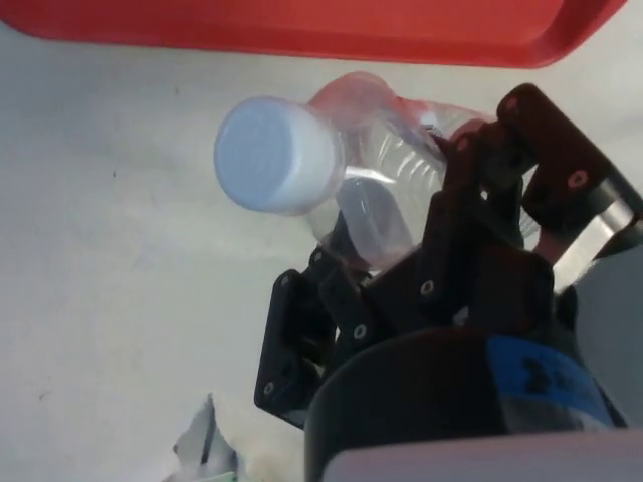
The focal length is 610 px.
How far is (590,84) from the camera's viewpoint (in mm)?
462

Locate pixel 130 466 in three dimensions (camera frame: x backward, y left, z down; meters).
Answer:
(-0.661, 0.207, 0.231)

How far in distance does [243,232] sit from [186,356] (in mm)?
160

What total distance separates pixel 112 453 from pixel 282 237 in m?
0.327

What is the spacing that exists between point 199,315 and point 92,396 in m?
0.129

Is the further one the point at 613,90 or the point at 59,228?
the point at 613,90

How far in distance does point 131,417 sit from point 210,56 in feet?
1.284

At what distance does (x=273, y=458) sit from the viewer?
789 millimetres

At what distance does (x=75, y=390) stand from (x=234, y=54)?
33.9 centimetres

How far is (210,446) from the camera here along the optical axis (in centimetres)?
70.9

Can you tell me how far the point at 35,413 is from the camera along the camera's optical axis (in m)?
0.537

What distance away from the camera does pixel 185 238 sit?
1.446 ft

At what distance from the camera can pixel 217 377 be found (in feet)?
1.960

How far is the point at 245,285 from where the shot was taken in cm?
50.7

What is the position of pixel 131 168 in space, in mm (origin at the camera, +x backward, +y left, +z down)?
(-379, 119, -51)

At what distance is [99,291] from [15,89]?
0.176m

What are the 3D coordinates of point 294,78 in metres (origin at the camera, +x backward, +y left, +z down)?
(-0.371, 0.017, -0.105)

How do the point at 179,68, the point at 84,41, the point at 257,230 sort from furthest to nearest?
the point at 257,230 > the point at 179,68 > the point at 84,41

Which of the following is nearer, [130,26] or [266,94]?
[130,26]

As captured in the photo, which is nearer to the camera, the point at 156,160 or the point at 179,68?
the point at 179,68

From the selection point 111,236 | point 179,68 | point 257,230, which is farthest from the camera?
point 257,230

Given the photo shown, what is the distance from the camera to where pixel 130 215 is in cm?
40.7

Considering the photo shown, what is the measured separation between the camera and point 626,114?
1.669 ft
